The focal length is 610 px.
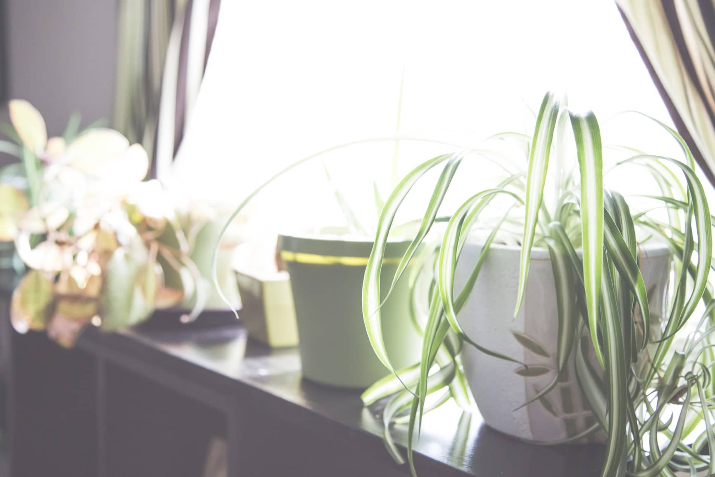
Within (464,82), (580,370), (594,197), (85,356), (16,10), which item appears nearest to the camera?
(594,197)

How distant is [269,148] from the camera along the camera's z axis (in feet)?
4.77

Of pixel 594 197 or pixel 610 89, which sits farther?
pixel 610 89

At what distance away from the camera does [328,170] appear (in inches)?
27.6

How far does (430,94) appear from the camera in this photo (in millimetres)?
1046

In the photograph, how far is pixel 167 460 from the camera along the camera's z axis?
1.06m

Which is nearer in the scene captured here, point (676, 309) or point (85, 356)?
point (676, 309)

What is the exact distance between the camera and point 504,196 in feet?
2.19

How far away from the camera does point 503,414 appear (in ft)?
1.75

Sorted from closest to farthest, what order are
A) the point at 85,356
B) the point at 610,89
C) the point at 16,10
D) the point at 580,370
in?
the point at 580,370 < the point at 610,89 < the point at 85,356 < the point at 16,10

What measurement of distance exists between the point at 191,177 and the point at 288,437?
107cm

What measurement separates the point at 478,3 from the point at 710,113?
1.58 ft

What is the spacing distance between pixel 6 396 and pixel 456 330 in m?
1.54

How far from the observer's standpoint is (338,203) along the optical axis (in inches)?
28.2

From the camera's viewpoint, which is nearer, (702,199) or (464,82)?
(702,199)

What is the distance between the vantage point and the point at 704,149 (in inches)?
24.5

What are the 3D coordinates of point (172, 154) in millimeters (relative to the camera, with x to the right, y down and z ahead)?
(-444, -201, 1455)

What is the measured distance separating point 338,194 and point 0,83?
90.4 inches

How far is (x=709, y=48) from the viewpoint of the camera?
613 millimetres

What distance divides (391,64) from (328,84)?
229mm

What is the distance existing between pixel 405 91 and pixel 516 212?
288 mm

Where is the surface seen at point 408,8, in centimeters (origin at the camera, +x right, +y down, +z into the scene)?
(9, -39, 102)

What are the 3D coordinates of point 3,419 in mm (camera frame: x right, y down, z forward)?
(-933, 477, 1597)
